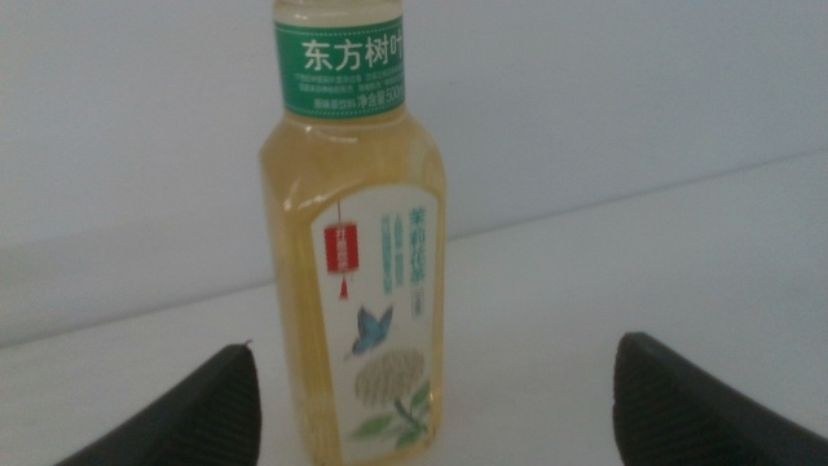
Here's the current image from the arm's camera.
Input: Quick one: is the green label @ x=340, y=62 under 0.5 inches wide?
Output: No.
